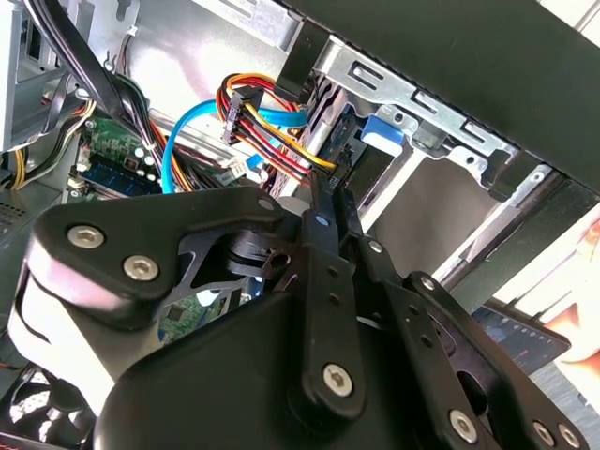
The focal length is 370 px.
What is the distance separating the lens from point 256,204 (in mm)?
112

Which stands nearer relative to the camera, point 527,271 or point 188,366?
point 188,366

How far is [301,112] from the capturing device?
7.59 inches

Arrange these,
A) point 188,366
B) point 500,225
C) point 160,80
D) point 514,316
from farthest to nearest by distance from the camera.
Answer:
point 514,316, point 160,80, point 500,225, point 188,366

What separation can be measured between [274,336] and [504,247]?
12.0 centimetres

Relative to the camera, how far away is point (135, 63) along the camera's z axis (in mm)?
283

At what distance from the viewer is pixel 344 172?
0.162 metres

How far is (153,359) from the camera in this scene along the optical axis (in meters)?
0.062

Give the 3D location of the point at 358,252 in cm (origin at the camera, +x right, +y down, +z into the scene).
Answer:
(1.9, 1.0, 12.0)

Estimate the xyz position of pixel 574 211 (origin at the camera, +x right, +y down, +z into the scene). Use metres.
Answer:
(0.108, -0.004, 0.143)

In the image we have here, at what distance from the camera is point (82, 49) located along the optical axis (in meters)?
0.165

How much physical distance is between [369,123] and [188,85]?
0.200 meters

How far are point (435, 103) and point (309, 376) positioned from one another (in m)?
0.104

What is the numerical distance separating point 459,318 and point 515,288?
13.72 inches

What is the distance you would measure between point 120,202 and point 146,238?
1.2cm

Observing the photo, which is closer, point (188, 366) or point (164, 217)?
point (188, 366)

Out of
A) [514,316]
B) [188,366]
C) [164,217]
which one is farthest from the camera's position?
[514,316]

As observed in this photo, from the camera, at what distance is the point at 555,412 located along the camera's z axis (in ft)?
0.283

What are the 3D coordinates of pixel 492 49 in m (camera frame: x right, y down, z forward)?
(0.060, -0.054, 0.114)

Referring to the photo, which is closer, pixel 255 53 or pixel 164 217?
pixel 164 217

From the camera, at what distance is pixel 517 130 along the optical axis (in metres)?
0.128

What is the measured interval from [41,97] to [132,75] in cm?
8.1

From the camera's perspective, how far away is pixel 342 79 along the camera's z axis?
125 mm
